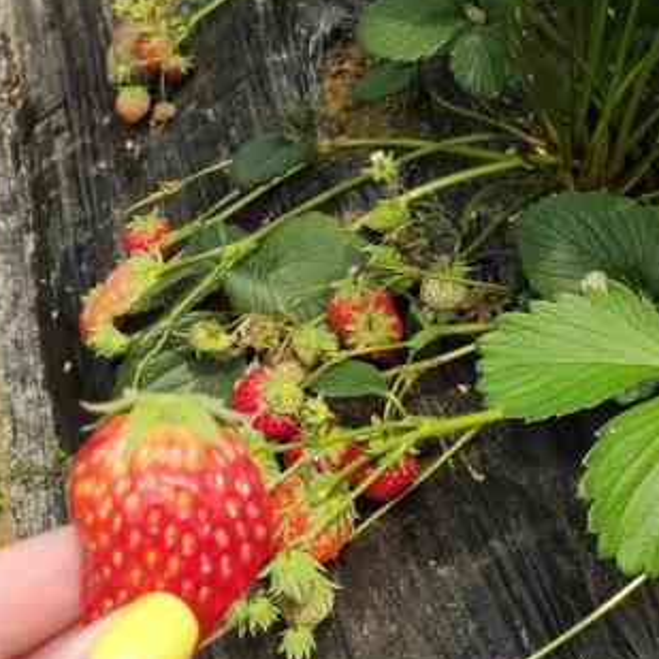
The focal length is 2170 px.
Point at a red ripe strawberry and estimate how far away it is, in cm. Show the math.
Position in the image: (167, 510)
Edges: (143, 399), (201, 634)
Apparent span = √((201 - 143)² + (634 - 399)²) = 242 px
Real span ≈ 4.6 cm
Depth = focal length · real span / apparent span = 2170 · 4.6 / 242 = 41.2 cm
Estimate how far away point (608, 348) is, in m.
0.508
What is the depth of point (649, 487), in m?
0.489
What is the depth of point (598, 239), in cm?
60.5
